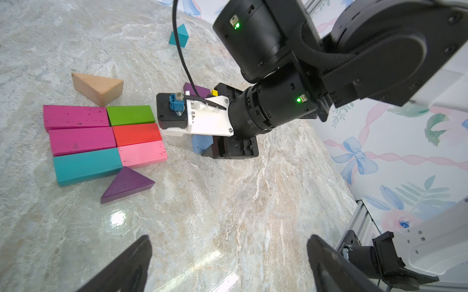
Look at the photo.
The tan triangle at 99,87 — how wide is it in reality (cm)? roughly 3.5 centimeters
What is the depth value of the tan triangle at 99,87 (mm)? The tan triangle at 99,87 sits about 221 millimeters away.
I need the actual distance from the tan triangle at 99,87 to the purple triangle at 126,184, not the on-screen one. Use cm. I get 13.3 centimeters.
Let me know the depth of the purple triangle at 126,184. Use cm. Close to 19.3 centimeters.
